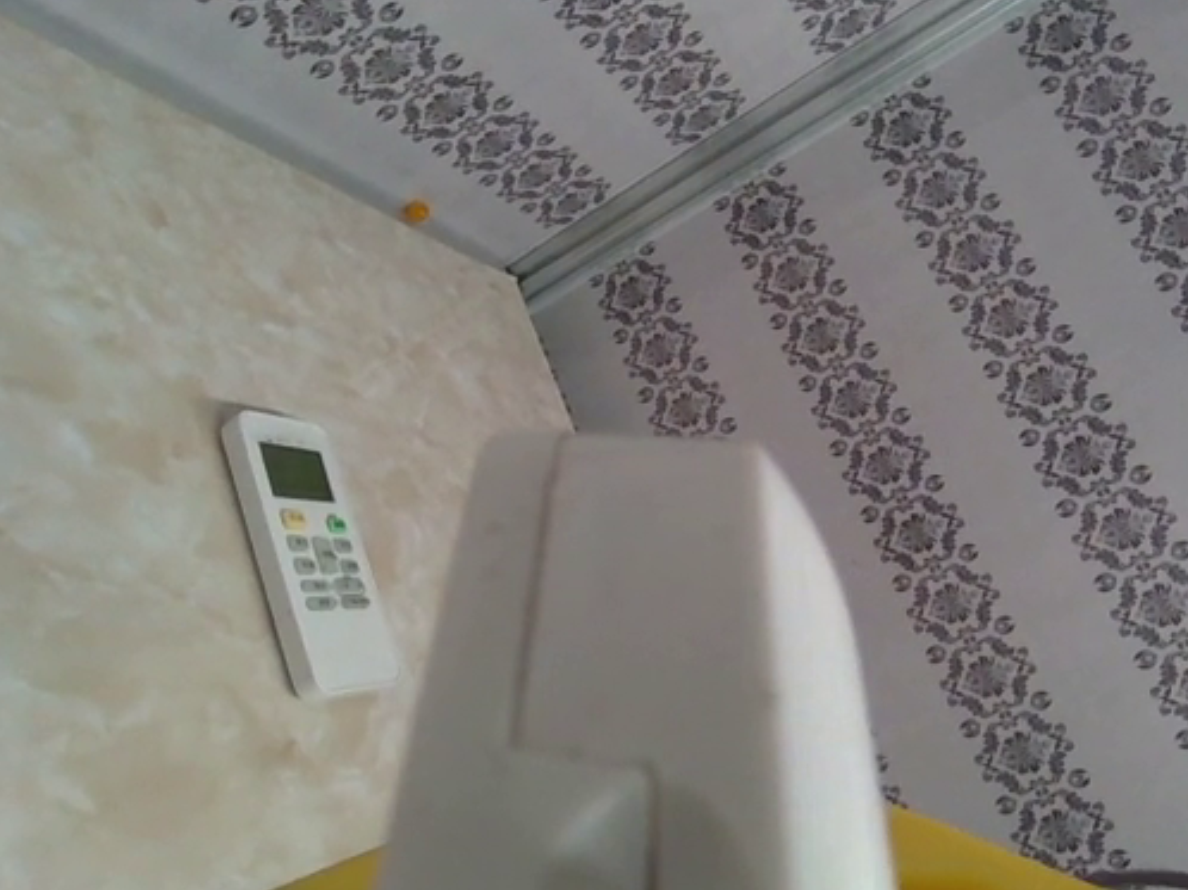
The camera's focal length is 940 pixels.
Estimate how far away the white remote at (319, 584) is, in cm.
42.6
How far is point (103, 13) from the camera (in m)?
0.471
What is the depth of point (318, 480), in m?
0.432
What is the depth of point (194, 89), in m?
0.533
